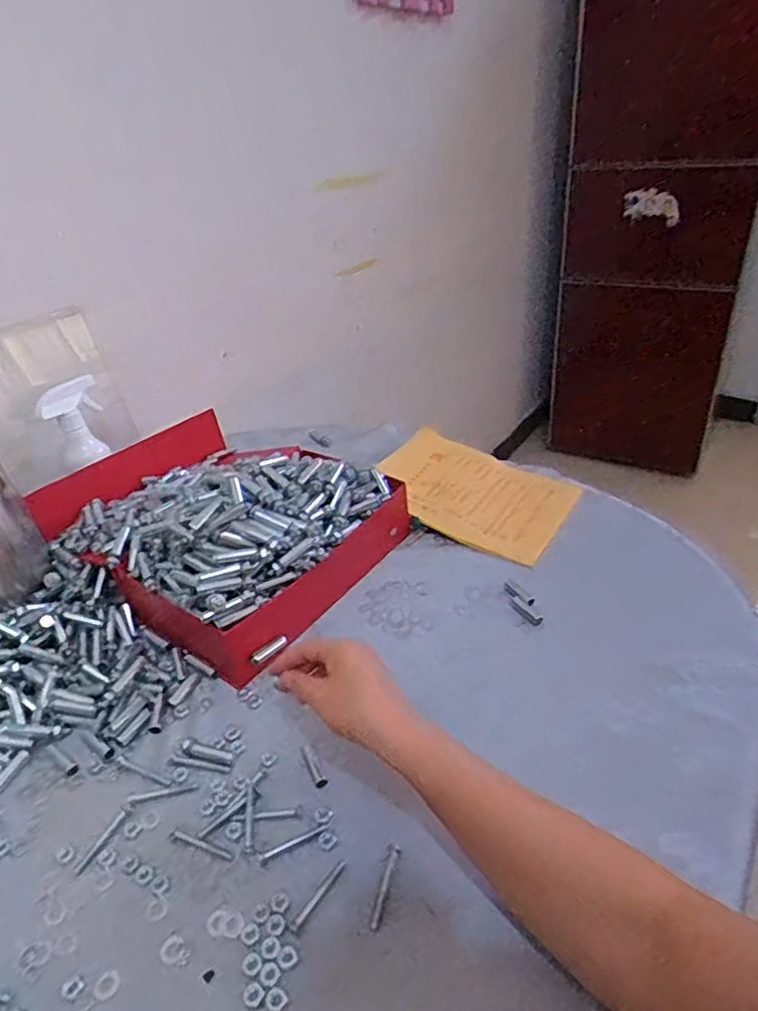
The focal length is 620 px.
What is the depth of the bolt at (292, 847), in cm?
47.7
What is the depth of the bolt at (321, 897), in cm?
44.5
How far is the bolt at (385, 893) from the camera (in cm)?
44.4
